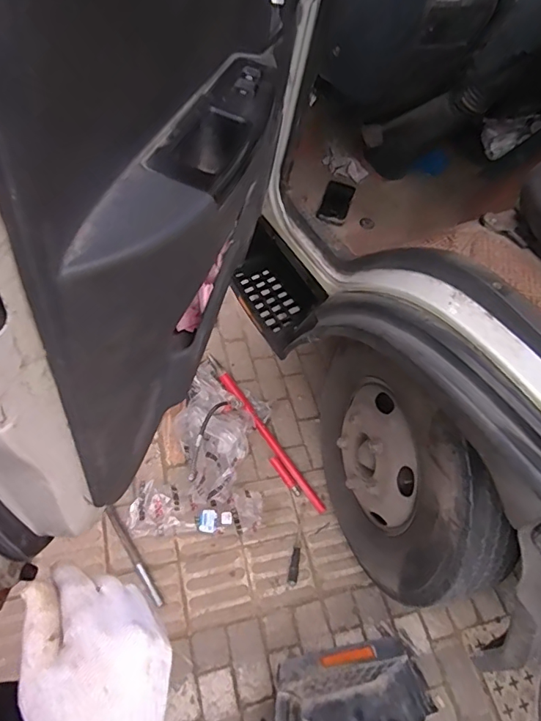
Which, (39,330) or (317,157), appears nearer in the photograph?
(39,330)

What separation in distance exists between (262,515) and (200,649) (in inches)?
16.38

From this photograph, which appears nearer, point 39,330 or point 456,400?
point 39,330

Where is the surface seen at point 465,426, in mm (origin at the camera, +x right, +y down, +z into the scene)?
(344, 115, 842)

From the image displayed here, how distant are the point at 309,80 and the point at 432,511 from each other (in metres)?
1.009

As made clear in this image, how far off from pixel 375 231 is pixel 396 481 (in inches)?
25.58

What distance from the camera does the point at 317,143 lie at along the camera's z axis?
4.556 ft

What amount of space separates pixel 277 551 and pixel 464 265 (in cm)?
103.6

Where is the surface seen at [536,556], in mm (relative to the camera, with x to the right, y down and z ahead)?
(502, 369, 901)

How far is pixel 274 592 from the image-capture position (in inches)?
56.29

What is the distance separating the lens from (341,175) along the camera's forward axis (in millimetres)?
1356

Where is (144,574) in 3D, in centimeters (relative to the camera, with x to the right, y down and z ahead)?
(-36.5, 62.2, 138.9)

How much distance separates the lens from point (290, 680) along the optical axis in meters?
1.149

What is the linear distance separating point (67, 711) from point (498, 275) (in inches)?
35.17

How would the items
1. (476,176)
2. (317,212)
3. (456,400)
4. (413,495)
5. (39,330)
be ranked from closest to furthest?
(39,330), (456,400), (413,495), (317,212), (476,176)

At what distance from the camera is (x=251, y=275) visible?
1.551m

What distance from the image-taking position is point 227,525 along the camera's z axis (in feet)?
4.788

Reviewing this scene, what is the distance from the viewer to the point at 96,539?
1423 mm

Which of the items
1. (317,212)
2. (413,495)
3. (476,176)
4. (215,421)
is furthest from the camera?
(215,421)

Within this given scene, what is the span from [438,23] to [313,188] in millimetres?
491

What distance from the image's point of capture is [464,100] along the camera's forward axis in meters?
1.107

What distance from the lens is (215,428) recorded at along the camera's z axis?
1659 mm

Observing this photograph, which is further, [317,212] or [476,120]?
[476,120]
